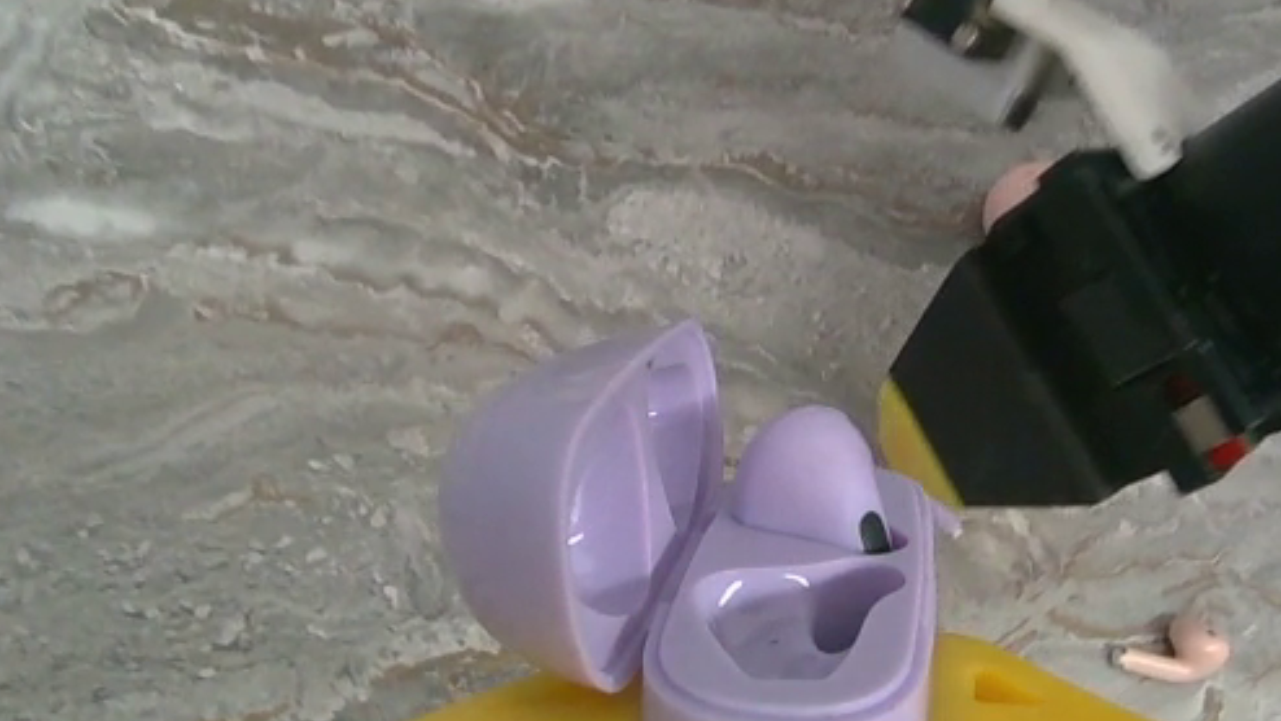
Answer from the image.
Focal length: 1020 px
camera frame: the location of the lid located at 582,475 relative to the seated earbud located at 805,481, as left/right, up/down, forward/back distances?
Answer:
Left: 1.6 centimeters, up: 0.3 centimeters and back: 1.7 centimeters
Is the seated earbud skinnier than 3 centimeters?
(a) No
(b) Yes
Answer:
b
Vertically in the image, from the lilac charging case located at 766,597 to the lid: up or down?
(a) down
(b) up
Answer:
b
